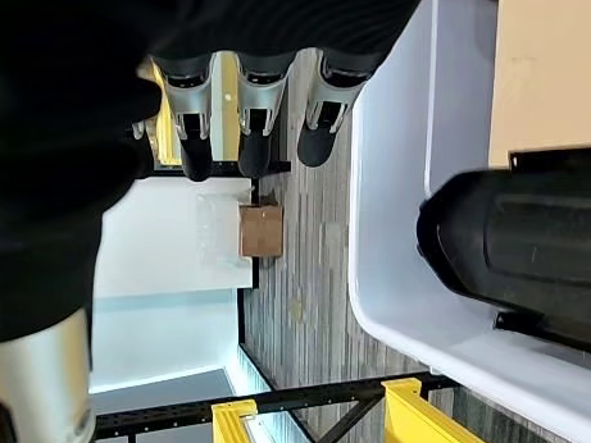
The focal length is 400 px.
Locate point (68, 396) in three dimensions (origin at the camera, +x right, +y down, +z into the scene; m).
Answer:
(-0.040, 0.031, 0.065)

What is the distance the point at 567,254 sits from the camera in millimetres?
305

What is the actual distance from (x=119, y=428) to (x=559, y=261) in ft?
2.301

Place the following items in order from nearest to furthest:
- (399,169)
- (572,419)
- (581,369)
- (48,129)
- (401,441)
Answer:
(48,129) → (572,419) → (581,369) → (399,169) → (401,441)

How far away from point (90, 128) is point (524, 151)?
35.3cm

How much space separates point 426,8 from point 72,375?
0.433m

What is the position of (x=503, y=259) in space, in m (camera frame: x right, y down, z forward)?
(0.164, 0.031, 0.351)

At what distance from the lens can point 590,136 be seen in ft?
0.972

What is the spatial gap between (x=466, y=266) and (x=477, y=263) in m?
0.014

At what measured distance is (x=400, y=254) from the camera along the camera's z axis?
441 mm

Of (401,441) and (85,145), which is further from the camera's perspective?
(401,441)

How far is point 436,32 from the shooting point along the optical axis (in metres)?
0.409

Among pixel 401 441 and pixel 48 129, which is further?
pixel 401 441

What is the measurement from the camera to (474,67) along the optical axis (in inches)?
16.63

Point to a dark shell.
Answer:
[567,241]

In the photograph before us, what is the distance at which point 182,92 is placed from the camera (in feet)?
0.455

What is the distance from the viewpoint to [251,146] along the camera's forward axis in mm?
180

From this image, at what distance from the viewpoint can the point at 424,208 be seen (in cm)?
42.3
